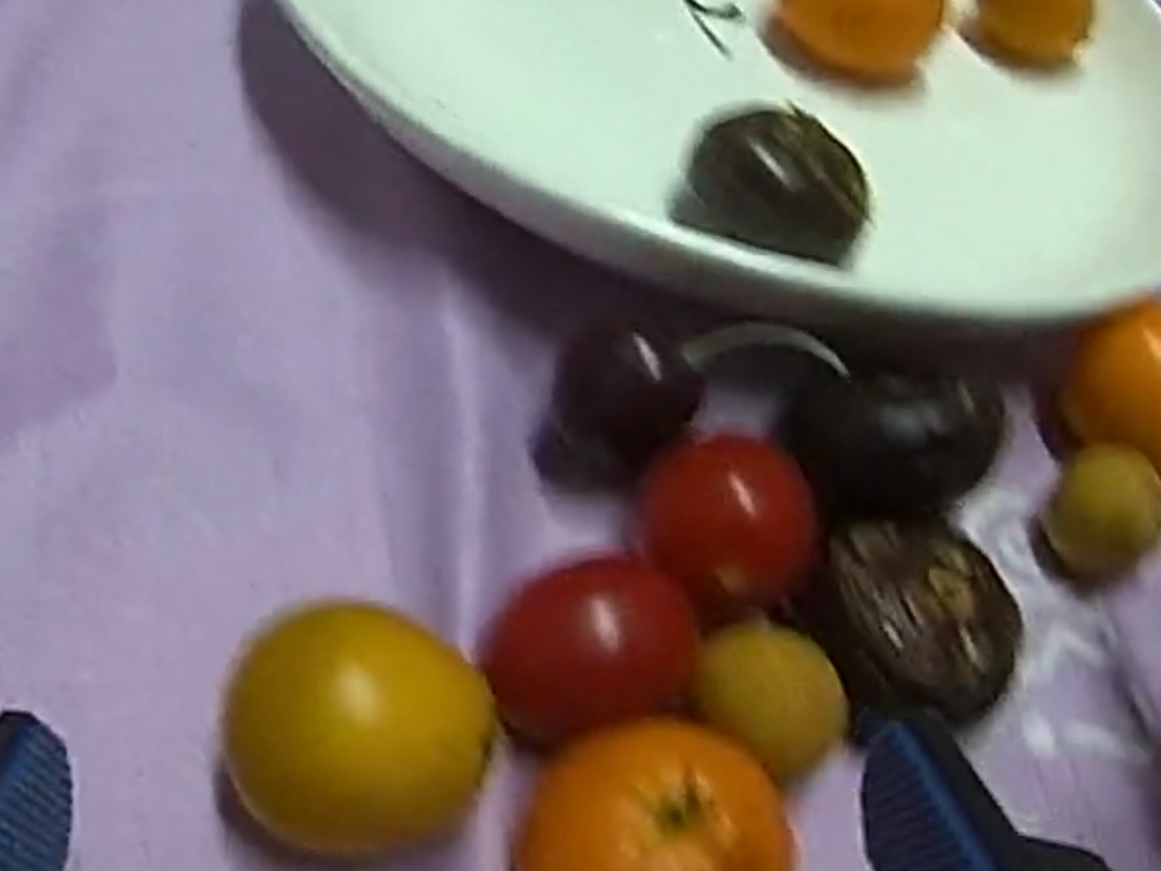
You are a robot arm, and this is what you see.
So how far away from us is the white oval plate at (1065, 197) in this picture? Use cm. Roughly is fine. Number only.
27
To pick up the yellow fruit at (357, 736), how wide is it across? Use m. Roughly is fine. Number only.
0.04
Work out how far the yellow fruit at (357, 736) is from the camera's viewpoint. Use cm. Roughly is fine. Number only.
15
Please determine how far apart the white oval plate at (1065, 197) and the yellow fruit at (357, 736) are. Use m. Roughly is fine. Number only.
0.23
